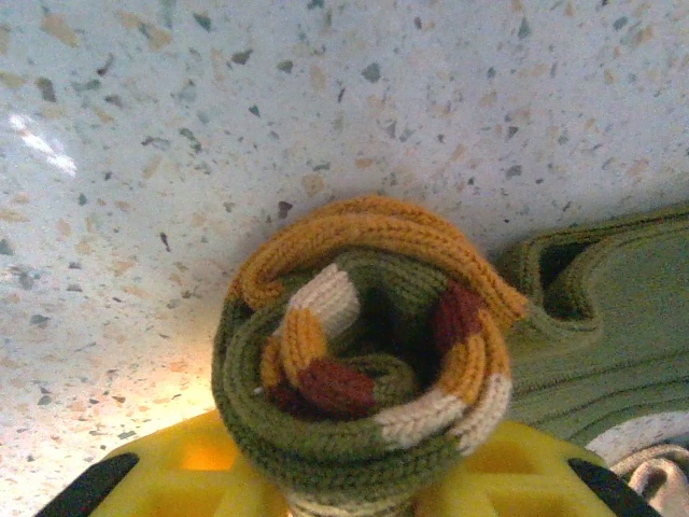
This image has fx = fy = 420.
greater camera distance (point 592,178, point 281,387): point 592,178
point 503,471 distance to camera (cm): 6.8
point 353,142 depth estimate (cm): 6.9
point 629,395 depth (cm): 12.7
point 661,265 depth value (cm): 9.7
